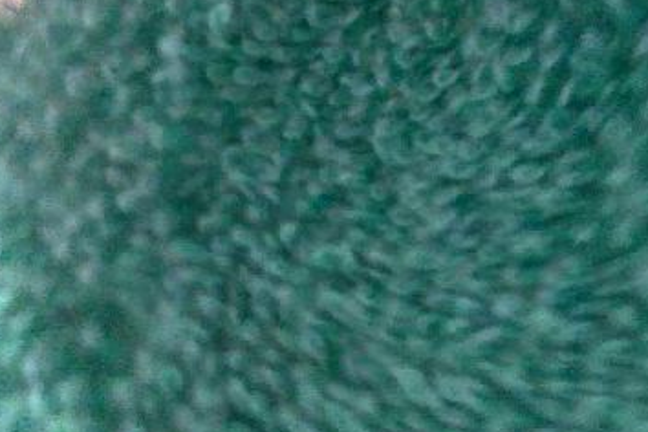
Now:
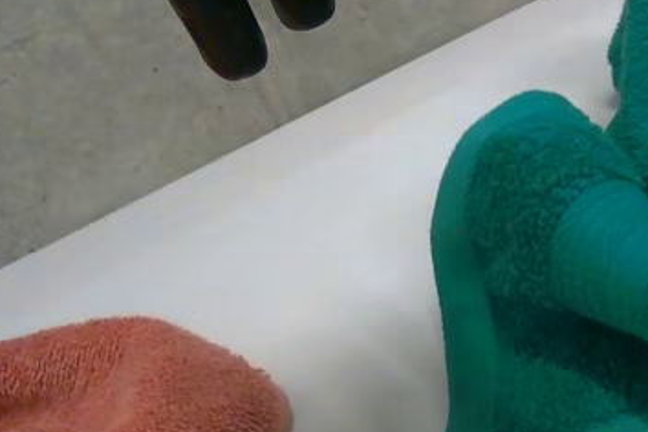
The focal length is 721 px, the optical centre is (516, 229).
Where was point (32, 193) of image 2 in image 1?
out of view
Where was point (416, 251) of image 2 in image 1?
out of view
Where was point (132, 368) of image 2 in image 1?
out of view
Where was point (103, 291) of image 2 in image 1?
out of view
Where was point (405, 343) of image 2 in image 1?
out of view
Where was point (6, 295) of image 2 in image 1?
out of view
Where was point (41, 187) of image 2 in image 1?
out of view
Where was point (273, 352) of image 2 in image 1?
out of view
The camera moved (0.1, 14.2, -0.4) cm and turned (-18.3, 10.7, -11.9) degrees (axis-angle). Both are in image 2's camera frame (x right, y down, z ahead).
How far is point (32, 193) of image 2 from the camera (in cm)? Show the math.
Match in image 1: out of view, so can't triangulate
Depth by eye: about 55.8 cm
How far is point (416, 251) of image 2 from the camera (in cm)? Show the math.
Match in image 1: out of view, so can't triangulate
Depth by eye: about 32.4 cm
